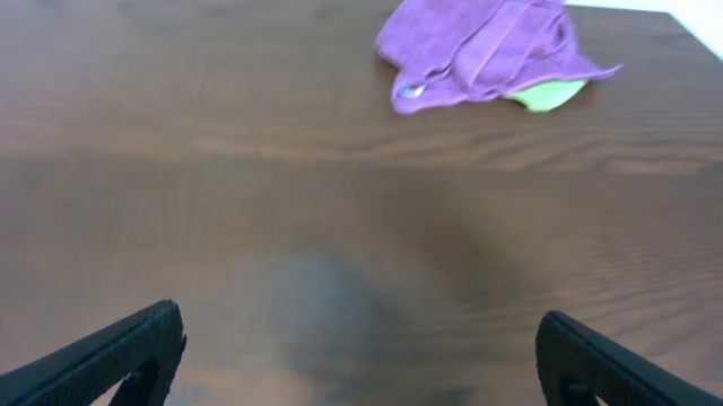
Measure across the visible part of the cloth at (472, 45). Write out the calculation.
Actual span ≈ 20.8 cm
Endpoints: (386, 60), (572, 29)
Span in the image = √((572 - 386)² + (60 - 29)²) = 189 px
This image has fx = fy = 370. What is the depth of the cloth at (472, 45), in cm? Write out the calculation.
Depth = focal length × actual span / span in the image = 370 × 20.8 / 189 = 40.7 cm
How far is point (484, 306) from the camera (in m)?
0.253
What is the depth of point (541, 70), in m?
0.386
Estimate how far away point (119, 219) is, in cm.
26.9
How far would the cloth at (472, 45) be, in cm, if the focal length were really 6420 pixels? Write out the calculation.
Depth = focal length × actual span / span in the image = 6420 × 20.8 / 189 = 706.5 cm
